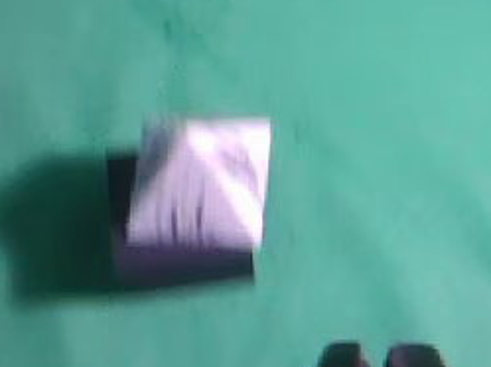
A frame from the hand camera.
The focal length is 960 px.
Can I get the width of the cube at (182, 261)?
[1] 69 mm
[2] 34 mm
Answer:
1
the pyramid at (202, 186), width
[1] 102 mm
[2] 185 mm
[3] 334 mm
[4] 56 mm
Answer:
4
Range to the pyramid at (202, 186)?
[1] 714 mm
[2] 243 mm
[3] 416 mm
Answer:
3
